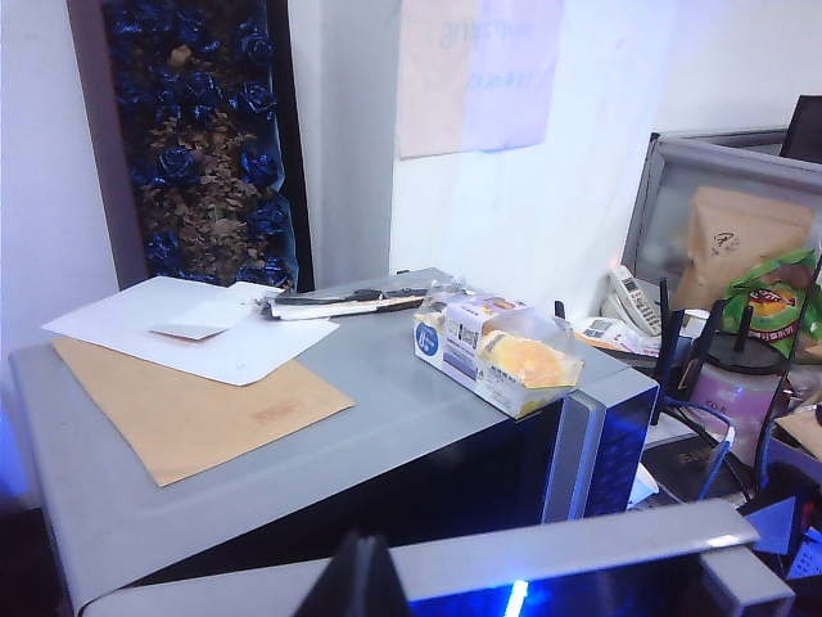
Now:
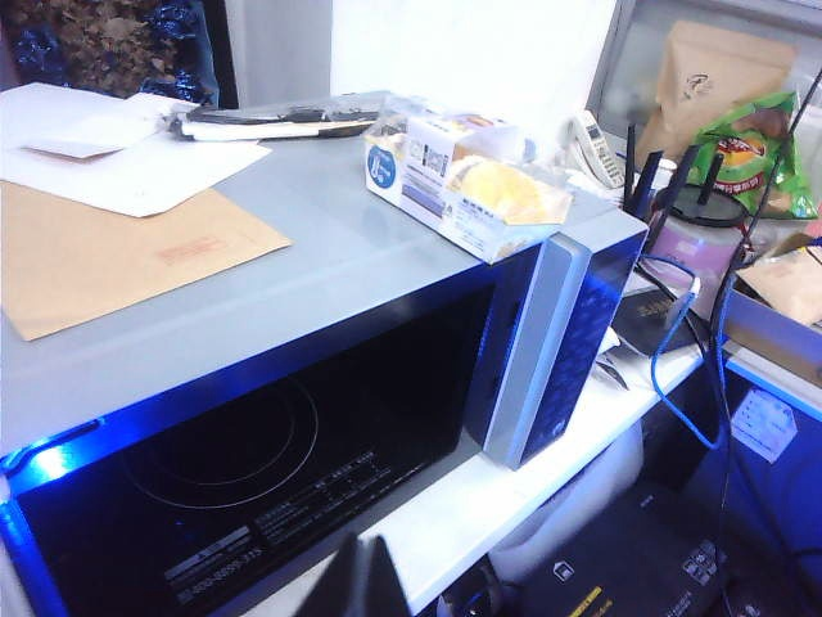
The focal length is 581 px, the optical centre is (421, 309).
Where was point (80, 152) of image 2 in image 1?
[194, 334]
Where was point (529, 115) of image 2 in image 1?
[567, 272]
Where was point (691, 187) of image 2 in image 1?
[728, 335]
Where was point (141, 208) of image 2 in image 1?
[241, 378]
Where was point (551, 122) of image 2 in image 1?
[588, 278]
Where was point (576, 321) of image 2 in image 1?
[601, 468]
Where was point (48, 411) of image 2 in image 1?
[173, 541]
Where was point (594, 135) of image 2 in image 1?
[630, 288]
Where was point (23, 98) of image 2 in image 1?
[151, 290]
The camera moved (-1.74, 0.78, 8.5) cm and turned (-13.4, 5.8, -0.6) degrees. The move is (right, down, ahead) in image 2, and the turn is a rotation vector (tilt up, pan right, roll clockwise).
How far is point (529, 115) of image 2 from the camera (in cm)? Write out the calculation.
Match in image 1: (567, 272)
Lens distortion: small
Without the rotation = (567, 272) rotated by (13.4, -5.8, 0.6) degrees = (512, 134)
Parallax in y = 134 - 115 = 19 px
Pixels from centre = 134 - 309 = -175 px
Depth = (focal length * move down - pixels from centre * move ahead) / parallax = (581 * 0.78 - (-175) * 8.5) / 19 = (453.18 - (-1487.5)) / 19 = 1940.68 / 19 = 102.1 cm
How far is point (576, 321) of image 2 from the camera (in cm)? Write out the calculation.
Match in image 1: (601, 468)
Lens distortion: small
Without the rotation = (601, 468) rotated by (13.4, -5.8, 0.6) degrees = (532, 328)
Parallax in x = 532 - 576 = -44 px
Pixels from centre = 532 - 421 = 111 px
Depth = (focal length * move right - pixels from centre * move ahead) / parallax = (581 * (-1.74) - 111 * 8.5) / (-44) = (-1010.94 - 943.5) / (-44) = -1954.44 / (-44) = 44.4 cm
